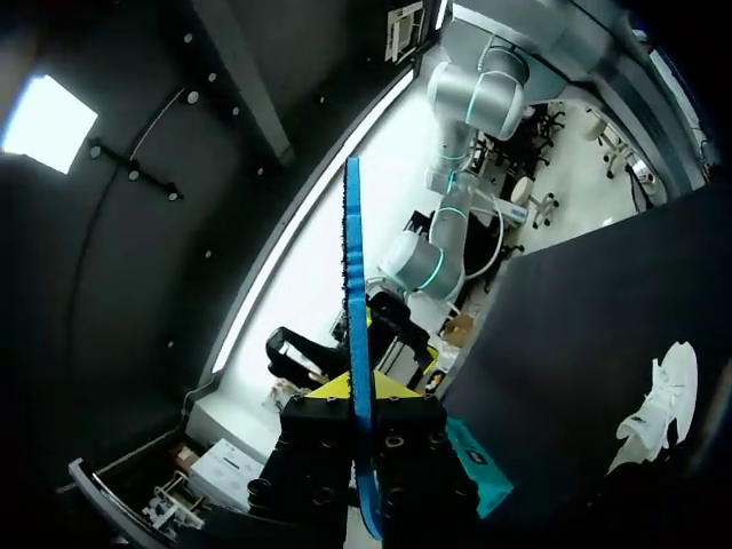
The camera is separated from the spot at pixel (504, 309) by 79 cm.
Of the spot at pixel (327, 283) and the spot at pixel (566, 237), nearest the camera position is the spot at pixel (566, 237).
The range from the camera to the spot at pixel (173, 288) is 227 cm.
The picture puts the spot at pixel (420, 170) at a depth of 334 cm.
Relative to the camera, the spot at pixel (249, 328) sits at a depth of 319 cm.
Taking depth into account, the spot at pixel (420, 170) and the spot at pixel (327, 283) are 217 cm apart.
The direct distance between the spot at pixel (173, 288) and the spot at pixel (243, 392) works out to 188 cm.
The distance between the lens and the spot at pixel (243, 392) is 310 cm.
